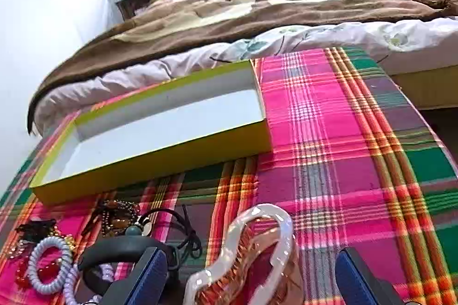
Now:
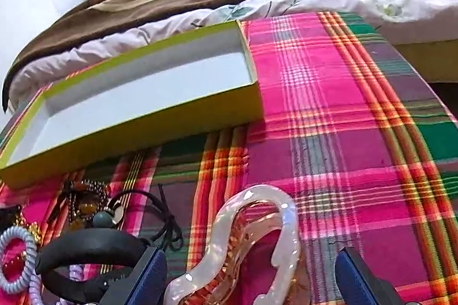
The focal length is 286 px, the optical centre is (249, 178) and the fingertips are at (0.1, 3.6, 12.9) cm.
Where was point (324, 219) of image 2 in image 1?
[318, 233]
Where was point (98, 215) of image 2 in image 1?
[129, 228]
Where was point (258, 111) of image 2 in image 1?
[267, 144]
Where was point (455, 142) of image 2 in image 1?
[440, 165]
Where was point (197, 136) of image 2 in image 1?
[215, 165]
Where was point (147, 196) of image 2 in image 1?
[172, 214]
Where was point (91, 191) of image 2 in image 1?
[122, 209]
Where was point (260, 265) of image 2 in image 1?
[264, 270]
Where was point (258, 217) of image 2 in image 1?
[264, 231]
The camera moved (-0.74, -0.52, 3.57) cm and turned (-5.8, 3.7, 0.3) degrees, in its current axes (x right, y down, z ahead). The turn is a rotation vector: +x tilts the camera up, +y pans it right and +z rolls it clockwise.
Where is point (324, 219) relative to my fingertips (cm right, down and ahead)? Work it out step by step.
In image 1: (318, 233)
Lens distortion: small
With the camera's turn undone = (318, 233) rotated by (5.8, -3.7, -0.3) degrees = (298, 203)
Parallax in x = 298 − 324 = -26 px
Pixels from centre = 298 − 249 = 49 px
Depth = (focal length × move right − pixels from centre × move ahead) ÷ parallax = (286 × (-0.74) − 49 × 3.57) ÷ (-26) = (-211.64 − 174.93) ÷ (-26) = -386.57 ÷ (-26) = 14.9 cm
Right of the camera = (x − centre x) × depth ÷ focal length = (324 − 249) × 14.9 ÷ 286 = 3.9 cm
Down from the camera = (y − centre y) × depth ÷ focal length = (219 − 178) × 14.9 ÷ 286 = 2.1 cm
Offset = (right, down, depth) − fingertips = (3.9, 2.1, 14.9) − (0.1, 3.6, 12.9) = (3.8, -1.5, 2.0) cm
Between the fingers? no
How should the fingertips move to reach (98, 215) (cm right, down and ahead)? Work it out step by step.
In image 1: (129, 228)
Lens distortion: too large to triangulate
Estimated depth ≈ 16.7 cm
Right of the camera ≈ -9.9 cm
Down from the camera ≈ 2.4 cm
Offset = (right, down, depth) − fingertips = (-9.9, 2.4, 16.7) − (0.1, 3.6, 12.9) = (-10.0, -1.2, 3.8) cm
Between the fingers? no
